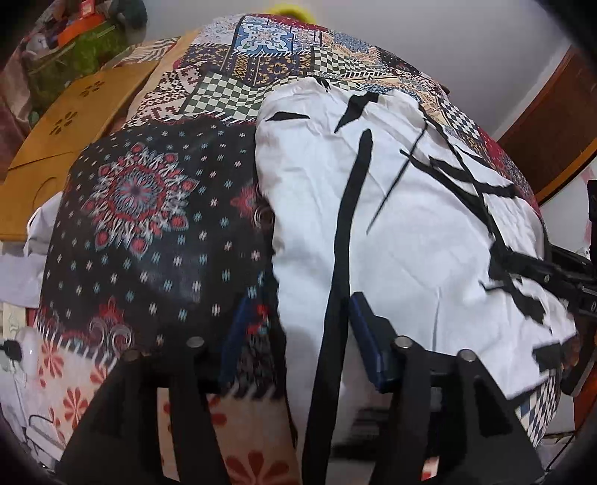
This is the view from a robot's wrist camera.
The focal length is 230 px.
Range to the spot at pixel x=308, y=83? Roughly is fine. The range from the camera to the spot at pixel x=308, y=83 is 0.16 meters.
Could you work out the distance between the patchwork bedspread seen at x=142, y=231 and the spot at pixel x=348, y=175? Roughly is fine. Measured in 3D, the distance from the patchwork bedspread seen at x=142, y=231 to the spot at pixel x=348, y=175 is 0.15 meters.
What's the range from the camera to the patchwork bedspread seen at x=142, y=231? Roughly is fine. In camera coordinates, the patchwork bedspread seen at x=142, y=231 has a depth of 0.14 meters.
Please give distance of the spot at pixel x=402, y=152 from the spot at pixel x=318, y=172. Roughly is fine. A string stretched from the spot at pixel x=402, y=152 to the spot at pixel x=318, y=172 would measure 0.07 meters.
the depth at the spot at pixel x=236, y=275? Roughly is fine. In this image, the depth of the spot at pixel x=236, y=275 is roughly 0.15 meters.
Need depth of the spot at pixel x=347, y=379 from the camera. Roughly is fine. The range from the camera to the spot at pixel x=347, y=379 is 0.09 meters.
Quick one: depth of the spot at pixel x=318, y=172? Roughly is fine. The range from the camera to the spot at pixel x=318, y=172 is 0.14 meters.
